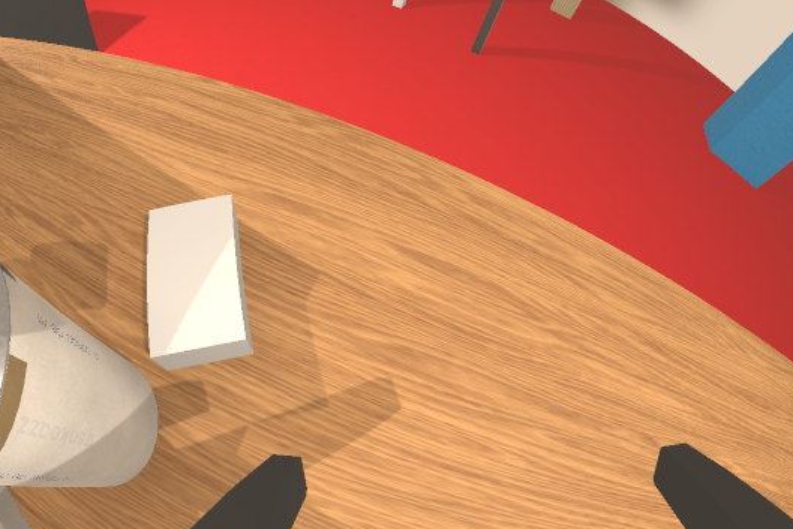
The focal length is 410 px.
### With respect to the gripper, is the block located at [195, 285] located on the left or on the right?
left

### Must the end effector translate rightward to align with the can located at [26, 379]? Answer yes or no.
no

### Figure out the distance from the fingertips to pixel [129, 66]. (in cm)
39.0

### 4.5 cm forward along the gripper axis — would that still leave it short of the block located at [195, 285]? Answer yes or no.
yes

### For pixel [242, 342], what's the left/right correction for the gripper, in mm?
left 101

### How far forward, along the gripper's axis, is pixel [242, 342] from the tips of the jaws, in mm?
81

